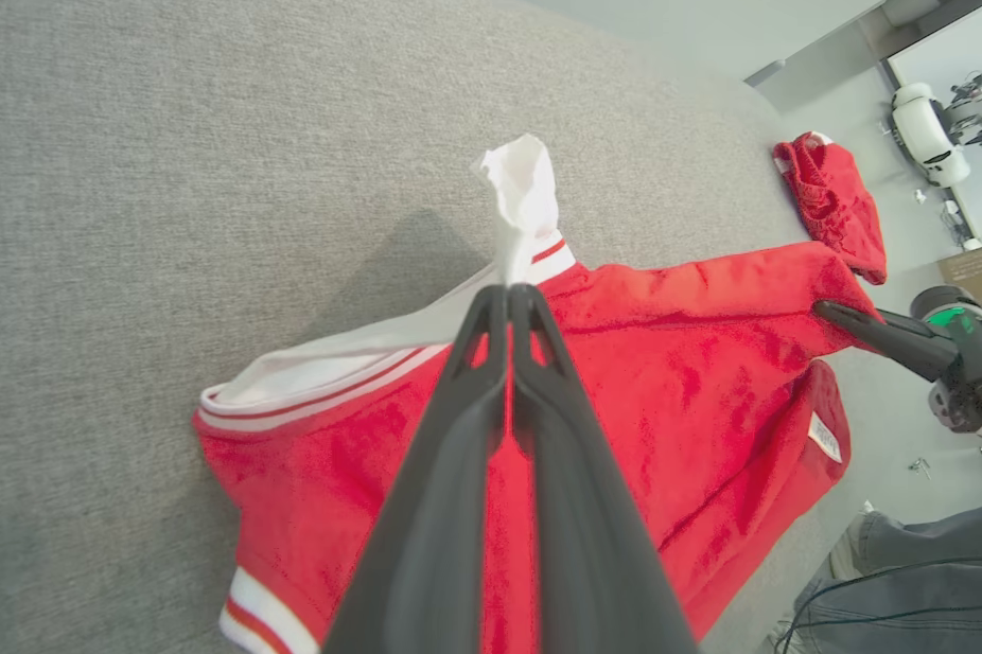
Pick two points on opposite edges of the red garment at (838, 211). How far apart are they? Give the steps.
Real span ≈ 19.1 cm
Opposite edges: (805, 134), (868, 280)
Apparent span = √((868 − 805)² + (280 − 134)²) = 159 px
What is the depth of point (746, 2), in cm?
95.6
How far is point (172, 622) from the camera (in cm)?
14.6
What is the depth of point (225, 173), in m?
0.198
